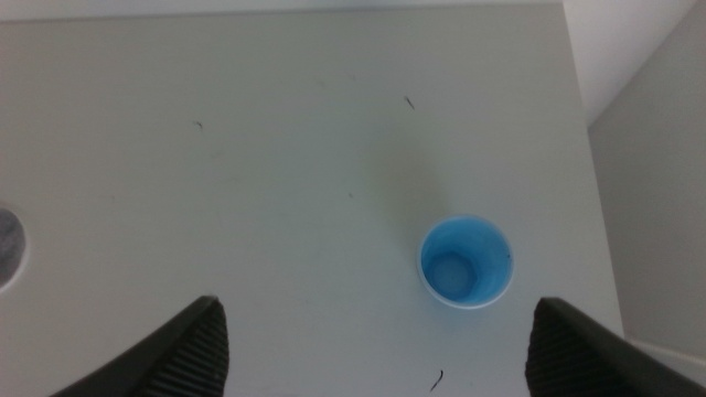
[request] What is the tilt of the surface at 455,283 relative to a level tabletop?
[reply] Roughly 1 degree
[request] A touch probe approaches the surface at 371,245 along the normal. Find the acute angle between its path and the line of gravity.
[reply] Roughly 0 degrees
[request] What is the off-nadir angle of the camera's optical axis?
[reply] Roughly 16 degrees
